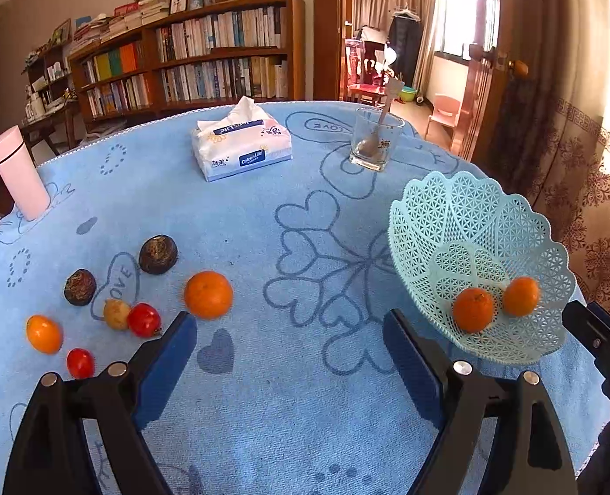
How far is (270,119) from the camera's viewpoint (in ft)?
1.169

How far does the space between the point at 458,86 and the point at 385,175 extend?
3471mm

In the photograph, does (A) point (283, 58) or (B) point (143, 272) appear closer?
(B) point (143, 272)

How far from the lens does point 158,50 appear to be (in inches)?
40.17

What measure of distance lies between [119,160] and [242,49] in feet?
3.328

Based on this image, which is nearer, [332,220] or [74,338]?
[74,338]

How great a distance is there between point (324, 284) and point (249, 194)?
14.8 centimetres

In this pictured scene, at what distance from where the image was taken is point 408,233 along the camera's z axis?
0.811 feet

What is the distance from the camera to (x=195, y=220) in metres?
0.279

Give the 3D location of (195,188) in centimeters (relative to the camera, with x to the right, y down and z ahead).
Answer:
(-13.9, -7.5, 31.8)

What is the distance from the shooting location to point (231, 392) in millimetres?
167

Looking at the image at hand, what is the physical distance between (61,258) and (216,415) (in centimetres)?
26.2

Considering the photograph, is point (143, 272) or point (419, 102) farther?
point (419, 102)

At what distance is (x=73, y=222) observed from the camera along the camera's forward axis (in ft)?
0.871

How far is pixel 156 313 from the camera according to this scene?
0.621ft

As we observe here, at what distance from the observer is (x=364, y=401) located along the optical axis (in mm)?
166

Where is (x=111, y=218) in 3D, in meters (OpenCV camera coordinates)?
(-0.243, -0.035, 0.275)
